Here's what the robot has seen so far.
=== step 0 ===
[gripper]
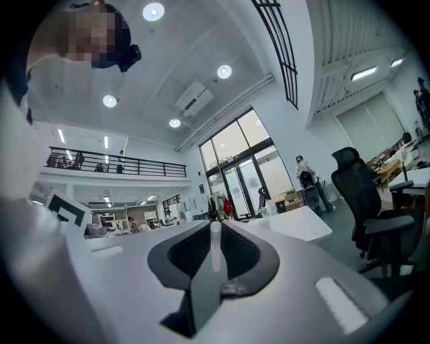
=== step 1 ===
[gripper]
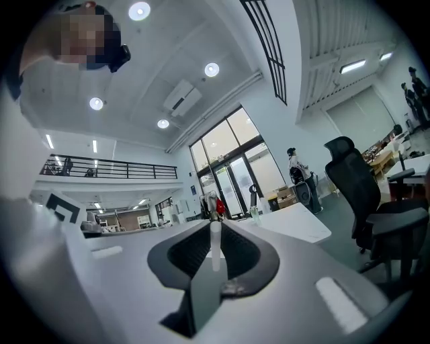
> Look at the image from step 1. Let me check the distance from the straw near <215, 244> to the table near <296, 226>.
About 0.59 m
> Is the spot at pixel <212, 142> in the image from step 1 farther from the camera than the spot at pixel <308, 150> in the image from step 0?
Yes
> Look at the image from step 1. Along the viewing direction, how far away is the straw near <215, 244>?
About 0.09 m
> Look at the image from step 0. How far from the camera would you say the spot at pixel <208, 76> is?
About 2.84 m
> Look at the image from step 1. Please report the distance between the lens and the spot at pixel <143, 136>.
About 4.15 m
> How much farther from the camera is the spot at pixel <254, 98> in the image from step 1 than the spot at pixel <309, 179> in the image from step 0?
1.37 m
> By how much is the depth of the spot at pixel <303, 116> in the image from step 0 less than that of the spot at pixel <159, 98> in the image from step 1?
1.03 m
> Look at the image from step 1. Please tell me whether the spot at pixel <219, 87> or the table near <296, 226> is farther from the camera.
The spot at pixel <219, 87>
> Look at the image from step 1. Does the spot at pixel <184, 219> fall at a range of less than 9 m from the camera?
Yes
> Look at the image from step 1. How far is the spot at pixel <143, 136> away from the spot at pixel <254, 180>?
About 5.30 m
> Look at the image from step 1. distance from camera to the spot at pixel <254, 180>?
About 3.31 m
